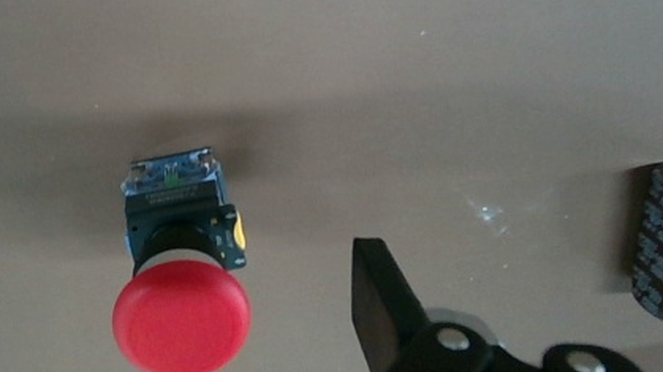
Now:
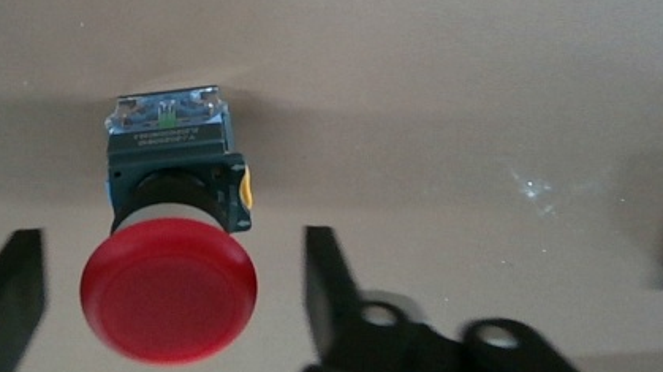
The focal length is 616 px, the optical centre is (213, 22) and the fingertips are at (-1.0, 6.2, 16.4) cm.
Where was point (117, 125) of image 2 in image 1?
[131, 188]
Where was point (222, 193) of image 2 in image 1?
[220, 238]
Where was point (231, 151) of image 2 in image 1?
[225, 202]
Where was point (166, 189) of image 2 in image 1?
[174, 237]
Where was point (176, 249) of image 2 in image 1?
[185, 286]
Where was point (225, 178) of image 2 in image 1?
[221, 225]
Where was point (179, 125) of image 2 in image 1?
[181, 184]
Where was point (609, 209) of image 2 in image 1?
[556, 226]
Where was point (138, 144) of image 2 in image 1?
[149, 203]
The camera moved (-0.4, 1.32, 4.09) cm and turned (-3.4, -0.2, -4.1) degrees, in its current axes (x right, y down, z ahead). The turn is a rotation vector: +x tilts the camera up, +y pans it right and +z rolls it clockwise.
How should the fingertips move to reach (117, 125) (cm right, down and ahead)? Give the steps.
In image 1: (131, 188)
Lens distortion: small
Without the rotation = (131, 188) rotated by (3.4, 0.2, 4.1) degrees = (124, 143)
Parallax in y = 143 - 125 = 18 px
Pixels from centre = 143 - 22 = 121 px
Depth = (focal length × move down - pixels from centre × move ahead) / parallax = (616 × 1.32 - 121 × 4.09) / 18 = (813.12 - 494.89) / 18 = 318.23 / 18 = 17.7 cm
Right of the camera = (x - centre x) × depth / focal length = (117 - 213) × 17.7 / 616 = -2.8 cm
Down from the camera = (y - centre y) × depth / focal length = (125 - 22) × 17.7 / 616 = 3.0 cm
Offset = (right, down, depth) - fingertips = (-2.8, 3.0, 17.7) - (-1.0, 6.2, 16.4) = (-1.8, -3.2, 1.3) cm
Would closing now pinch that exact spot? no
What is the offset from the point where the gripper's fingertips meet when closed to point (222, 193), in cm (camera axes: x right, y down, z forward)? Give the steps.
In image 1: (220, 238)
Lens distortion: small
Without the rotation = (220, 238) rotated by (3.4, 0.2, 4.1) degrees = (208, 198)
Parallax in x = 208 - 222 = -14 px
Pixels from centre = 208 - 213 = -5 px
Depth = (focal length × move right - pixels from centre × move ahead) / parallax = (616 × (-0.4) - (-5) × 4.09) / (-14) = (-246.4 - (-20.45)) / (-14) = -225.95 / (-14) = 16.1 cm
Right of the camera = (x - centre x) × depth / focal length = (222 - 213) × 16.1 / 616 = 0.2 cm
Down from the camera = (y - centre y) × depth / focal length = (193 - 22) × 16.1 / 616 = 4.5 cm
Offset = (right, down, depth) - fingertips = (0.2, 4.5, 16.1) - (-1.0, 6.2, 16.4) = (1.2, -1.7, -0.3) cm
Would closing now pinch that exact spot? maybe
